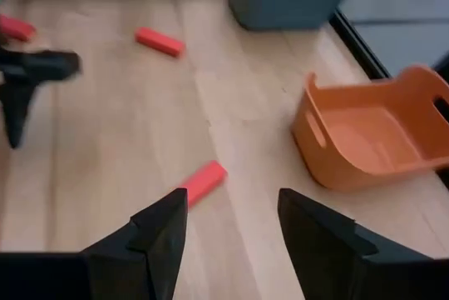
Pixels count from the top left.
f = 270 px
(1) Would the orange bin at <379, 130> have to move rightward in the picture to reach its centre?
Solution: no
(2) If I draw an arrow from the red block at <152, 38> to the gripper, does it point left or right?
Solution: right
